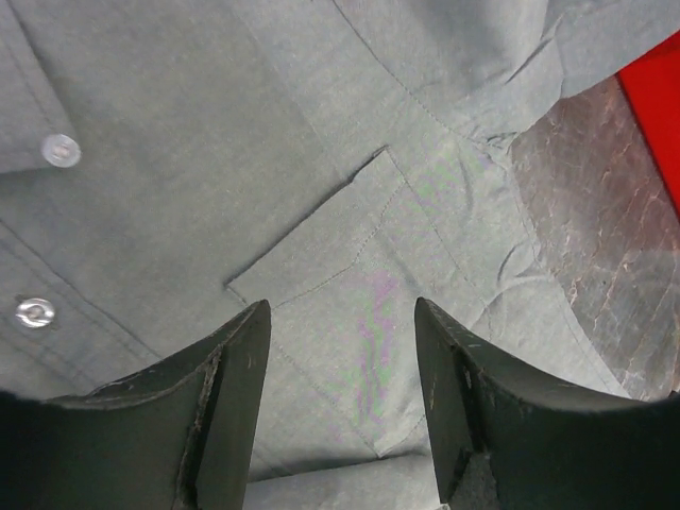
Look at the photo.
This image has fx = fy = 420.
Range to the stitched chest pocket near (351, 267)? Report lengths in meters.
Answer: Approximately 0.222 meters
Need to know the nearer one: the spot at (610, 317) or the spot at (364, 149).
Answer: The spot at (364, 149)
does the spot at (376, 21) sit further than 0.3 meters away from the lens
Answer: No
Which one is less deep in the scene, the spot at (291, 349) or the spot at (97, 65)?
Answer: The spot at (97, 65)
